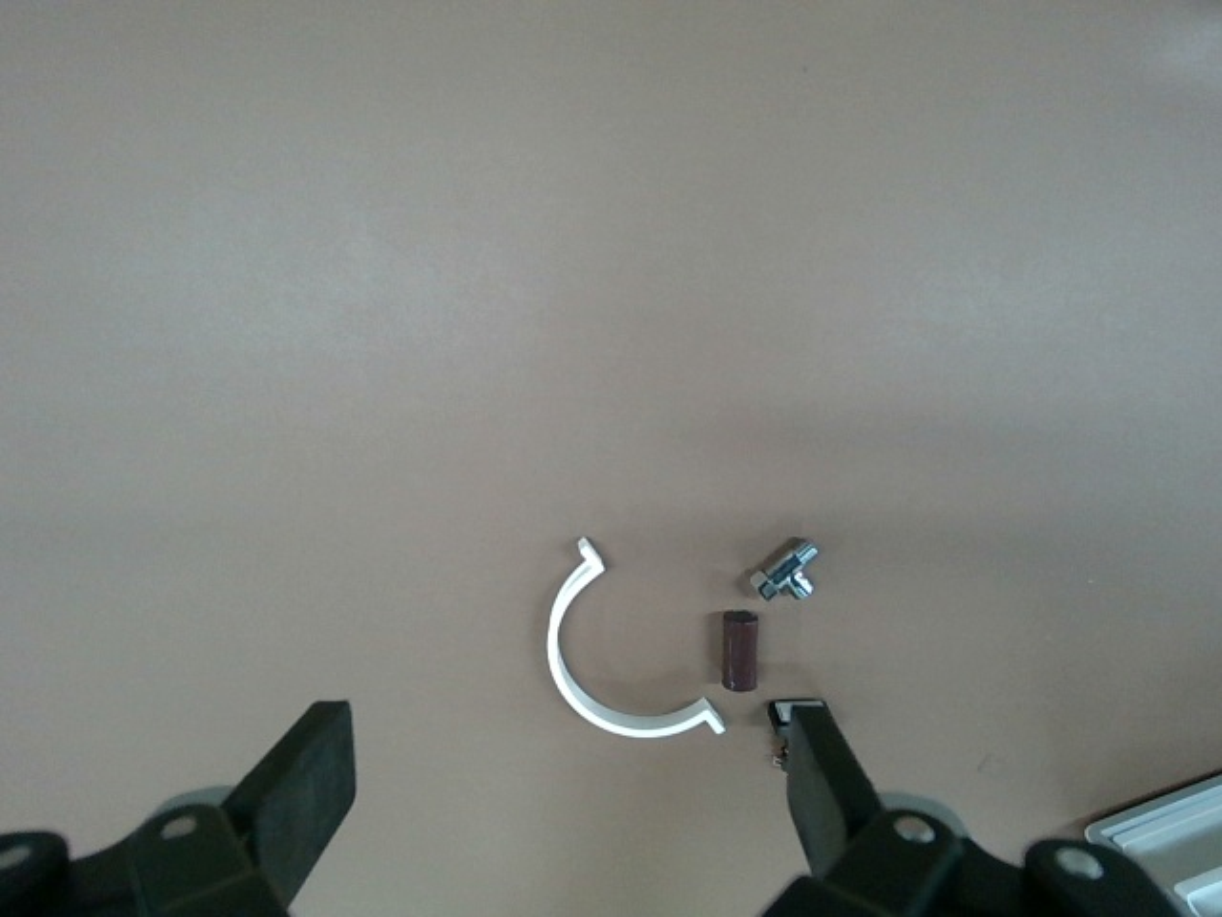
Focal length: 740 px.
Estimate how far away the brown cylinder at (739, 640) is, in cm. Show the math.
Physical size ≈ 6.7 cm
Opposite edges: (739, 610), (739, 690)
Apparent size = 690 − 610 = 80 px
Distance from the camera = focal length × physical size / apparent size = 740 × 6.7 / 80 = 62.0 cm
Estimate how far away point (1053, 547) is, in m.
0.627
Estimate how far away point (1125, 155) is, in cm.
57.9
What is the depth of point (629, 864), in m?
0.659
